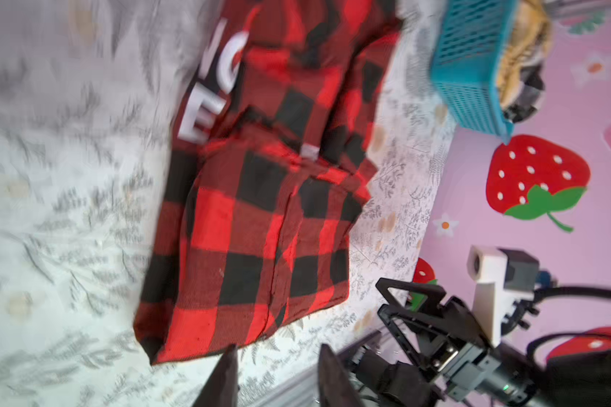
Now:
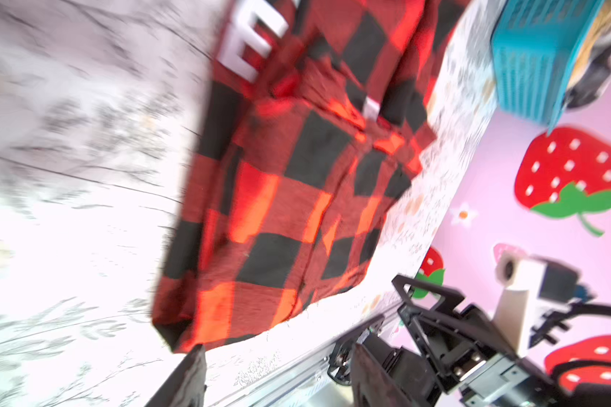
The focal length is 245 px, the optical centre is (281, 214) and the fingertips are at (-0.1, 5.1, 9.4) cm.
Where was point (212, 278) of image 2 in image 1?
[184, 296]
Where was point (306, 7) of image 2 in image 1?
[239, 92]
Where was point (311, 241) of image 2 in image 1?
[272, 258]
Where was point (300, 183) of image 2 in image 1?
[251, 208]
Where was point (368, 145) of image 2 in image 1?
[307, 175]
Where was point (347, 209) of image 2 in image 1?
[302, 229]
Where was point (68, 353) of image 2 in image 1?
[74, 380]
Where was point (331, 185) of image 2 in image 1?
[280, 208]
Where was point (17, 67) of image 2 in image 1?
[35, 178]
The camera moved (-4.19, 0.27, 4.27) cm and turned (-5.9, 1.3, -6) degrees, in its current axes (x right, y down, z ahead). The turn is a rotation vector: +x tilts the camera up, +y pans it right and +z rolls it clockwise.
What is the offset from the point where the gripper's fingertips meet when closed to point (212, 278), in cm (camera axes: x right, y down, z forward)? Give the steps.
In image 1: (184, 296)
Lens distortion: small
With the camera's turn undone = (184, 296) rotated by (5.9, -1.3, 6) degrees = (174, 259)
Disparity in x = 174 - 212 = -38 px
Pixels from centre = 174 - 281 = -107 px
Depth = (focal length * move right - pixels from centre * move ahead) / disparity = (245 * (-4.19) - (-107) * 4.27) / (-38) = (-1026.55 - (-456.89)) / (-38) = -569.66 / (-38) = 15.0 cm
Right of the camera: about -4.2 cm
Down from the camera: about 3.7 cm
Offset = (right, down, depth) - fingertips = (-4.2, 3.7, 15.0) - (-0.1, 5.1, 9.4) = (-4.1, -1.4, 5.6) cm
Is that point where the fingertips would close? no
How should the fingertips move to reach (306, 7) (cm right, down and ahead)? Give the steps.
In image 1: (239, 92)
Lens distortion: small
With the camera's turn undone = (239, 92) rotated by (5.9, -1.3, 6) degrees = (246, 54)
Disparity in x = 246 - 306 = -60 px
Pixels from centre = 246 - 281 = -35 px
Depth = (focal length * move right - pixels from centre * move ahead) / disparity = (245 * (-4.19) - (-35) * 4.27) / (-60) = (-1026.55 - (-149.45)) / (-60) = -877.1 / (-60) = 14.6 cm
Right of the camera: about 1.6 cm
Down from the camera: about -11.6 cm
Offset = (right, down, depth) - fingertips = (1.6, -11.6, 14.6) - (-0.1, 5.1, 9.4) = (1.7, -16.7, 5.2) cm
Is that point where the fingertips would close? no
